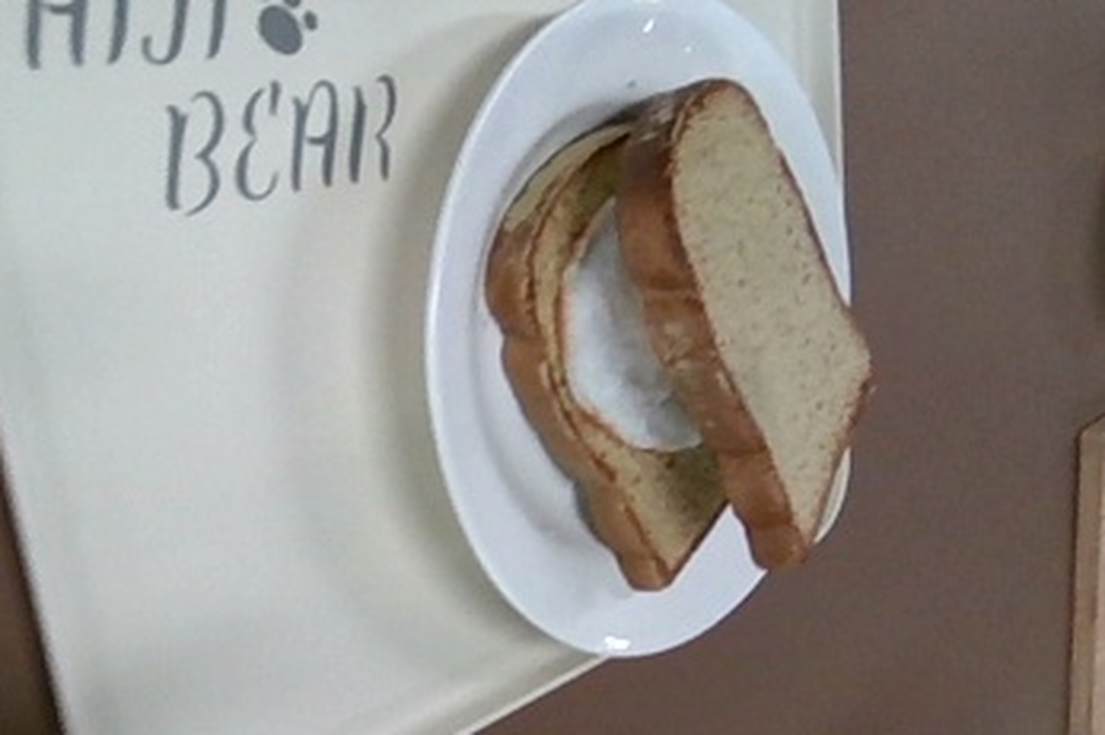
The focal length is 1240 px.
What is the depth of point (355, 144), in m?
0.37
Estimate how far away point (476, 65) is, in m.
0.40
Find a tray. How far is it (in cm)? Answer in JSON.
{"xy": [205, 74], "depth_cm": 33.2}
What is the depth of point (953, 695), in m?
0.71
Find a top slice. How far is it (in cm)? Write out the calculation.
Pixel: (756, 338)
Endpoints: (654, 98), (827, 505)
Size in the image = √((827 − 654)² + (505 − 98)²) = 442 px
True size ≈ 15.3 cm
Distance from the camera = focal length × true size / size in the image = 1240 × 15.3 / 442 = 42.9 cm
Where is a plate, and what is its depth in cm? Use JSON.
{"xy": [622, 49], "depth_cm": 41.9}
